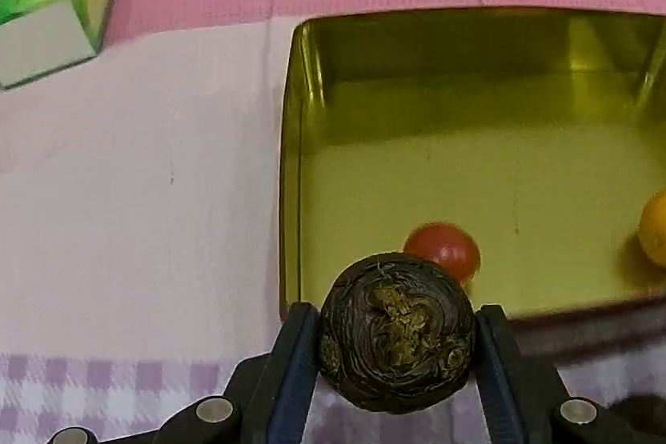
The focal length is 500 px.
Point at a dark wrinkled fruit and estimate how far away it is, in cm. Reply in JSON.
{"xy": [398, 324], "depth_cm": 10.3}
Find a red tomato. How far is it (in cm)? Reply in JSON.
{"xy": [442, 245], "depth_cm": 18.7}
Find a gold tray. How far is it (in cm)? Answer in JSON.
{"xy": [531, 129], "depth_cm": 26.5}
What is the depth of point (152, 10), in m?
0.359
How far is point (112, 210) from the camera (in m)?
0.231
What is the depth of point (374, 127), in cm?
26.5
